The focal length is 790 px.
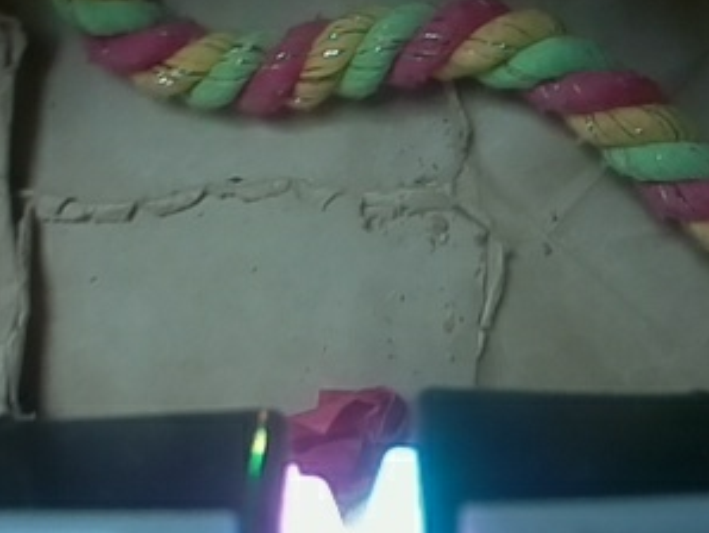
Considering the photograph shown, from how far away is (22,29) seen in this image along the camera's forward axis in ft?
0.589

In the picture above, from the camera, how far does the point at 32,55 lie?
0.594ft

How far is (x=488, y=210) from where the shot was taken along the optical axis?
0.580 feet

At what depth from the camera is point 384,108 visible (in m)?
0.178

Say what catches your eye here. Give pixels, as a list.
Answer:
- rope (381, 58)
- red ball (346, 431)

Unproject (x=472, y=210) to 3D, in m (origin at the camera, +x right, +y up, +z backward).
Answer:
(0.026, 0.012, -0.176)

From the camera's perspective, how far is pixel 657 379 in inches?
6.87

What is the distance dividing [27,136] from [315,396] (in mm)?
92

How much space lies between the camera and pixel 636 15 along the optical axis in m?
0.168

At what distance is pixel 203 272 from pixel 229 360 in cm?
2.1

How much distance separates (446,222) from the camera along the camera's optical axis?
0.178 m

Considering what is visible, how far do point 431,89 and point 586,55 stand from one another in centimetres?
3.6

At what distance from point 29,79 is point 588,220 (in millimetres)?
134

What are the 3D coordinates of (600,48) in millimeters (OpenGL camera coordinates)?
(51, 44, -158)

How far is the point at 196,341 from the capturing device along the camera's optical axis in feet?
0.607
